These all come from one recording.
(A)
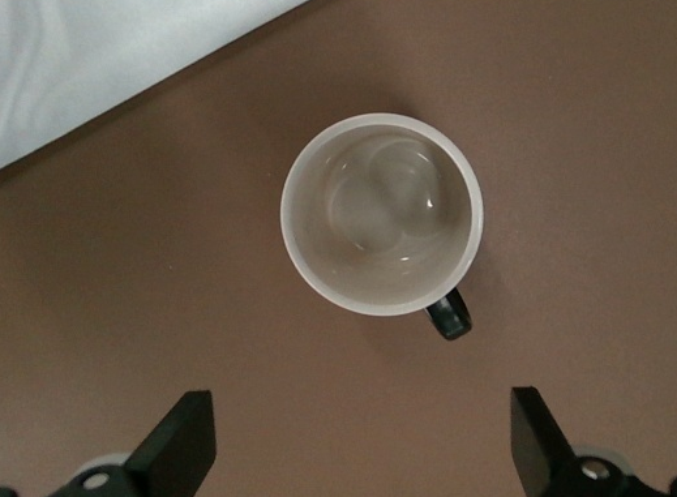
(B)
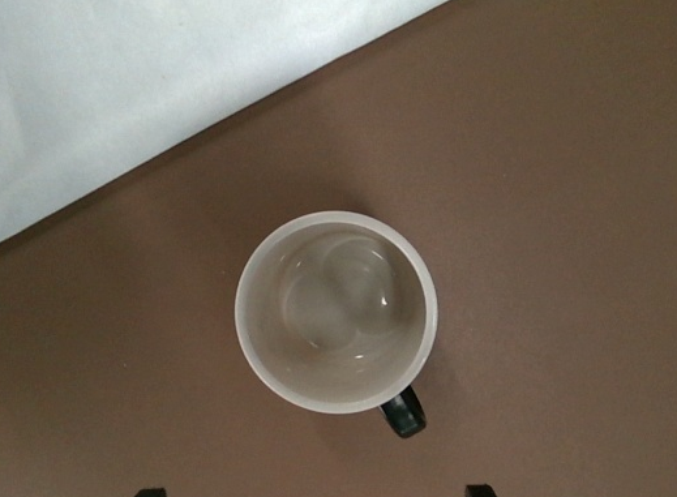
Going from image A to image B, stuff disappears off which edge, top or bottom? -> bottom
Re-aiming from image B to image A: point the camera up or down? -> down
